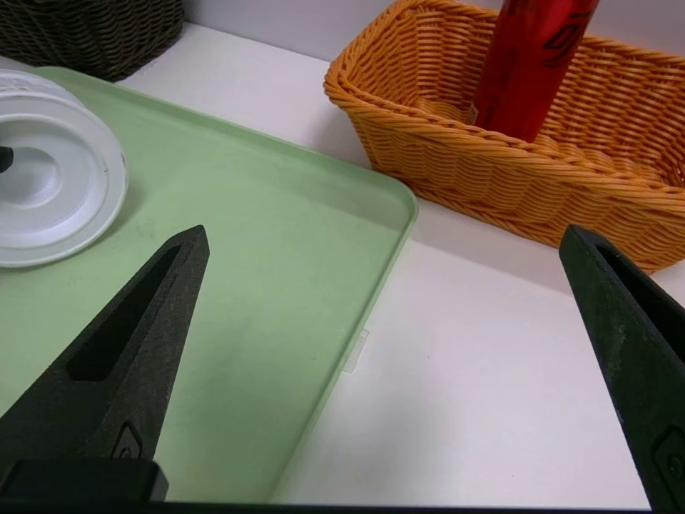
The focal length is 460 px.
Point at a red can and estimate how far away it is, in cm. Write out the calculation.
Pixel: (527, 65)
Edges: (489, 47), (565, 72)
Apparent size = sqrt((565 - 489)**2 + (72 - 47)**2) = 80 px
Physical size ~ 5.3 cm
Distance = focal length * physical size / apparent size = 460 * 5.3 / 80 = 30.5 cm
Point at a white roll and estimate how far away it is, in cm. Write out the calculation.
Pixel: (24, 179)
Edges: (8, 70), (19, 267)
Apparent size = sqrt((19 - 8)**2 + (267 - 70)**2) = 197 px
Physical size ~ 11.0 cm
Distance = focal length * physical size / apparent size = 460 * 11.0 / 197 = 25.7 cm
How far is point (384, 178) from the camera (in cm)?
34.9
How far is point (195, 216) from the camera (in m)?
0.328
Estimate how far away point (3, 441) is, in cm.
6.1
